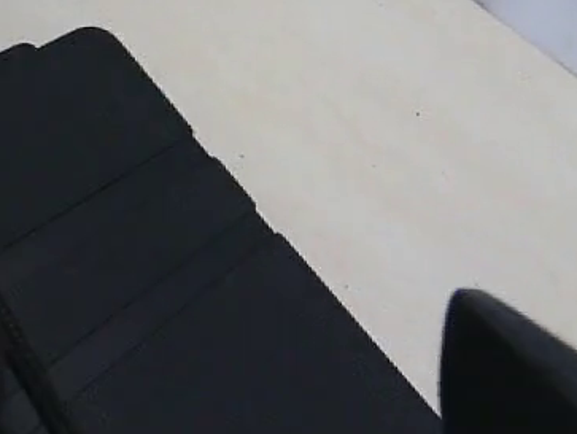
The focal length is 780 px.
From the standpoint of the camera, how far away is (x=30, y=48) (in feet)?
0.92

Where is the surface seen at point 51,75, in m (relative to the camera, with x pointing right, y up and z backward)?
(-0.086, 0.052, -0.276)

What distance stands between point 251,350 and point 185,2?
228 mm

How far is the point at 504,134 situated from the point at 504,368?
415mm

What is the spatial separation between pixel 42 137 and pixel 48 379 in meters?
0.09

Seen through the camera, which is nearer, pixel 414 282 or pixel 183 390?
pixel 183 390

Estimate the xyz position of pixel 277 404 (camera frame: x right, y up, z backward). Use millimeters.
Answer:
(-4, -60, -259)

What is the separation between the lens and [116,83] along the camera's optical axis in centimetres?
28.8

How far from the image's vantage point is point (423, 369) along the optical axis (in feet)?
1.26

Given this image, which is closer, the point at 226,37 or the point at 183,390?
the point at 183,390

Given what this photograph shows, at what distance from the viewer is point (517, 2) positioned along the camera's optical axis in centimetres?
54.3

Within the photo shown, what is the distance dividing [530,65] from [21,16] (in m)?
0.34

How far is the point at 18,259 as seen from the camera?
0.24 m

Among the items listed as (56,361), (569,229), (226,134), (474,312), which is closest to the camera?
(474,312)

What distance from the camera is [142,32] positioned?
1.292 ft

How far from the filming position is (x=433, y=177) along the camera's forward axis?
44.9cm

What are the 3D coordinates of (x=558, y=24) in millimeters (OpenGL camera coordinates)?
(179, 129, -543)

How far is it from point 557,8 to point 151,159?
36.0cm

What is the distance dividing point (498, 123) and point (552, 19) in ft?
0.32

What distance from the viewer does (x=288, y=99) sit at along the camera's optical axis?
42.3cm

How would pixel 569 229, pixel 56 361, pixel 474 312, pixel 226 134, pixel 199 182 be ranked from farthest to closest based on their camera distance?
pixel 569 229, pixel 226 134, pixel 199 182, pixel 56 361, pixel 474 312

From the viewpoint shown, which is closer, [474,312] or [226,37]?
[474,312]

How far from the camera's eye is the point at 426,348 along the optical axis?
0.39 m
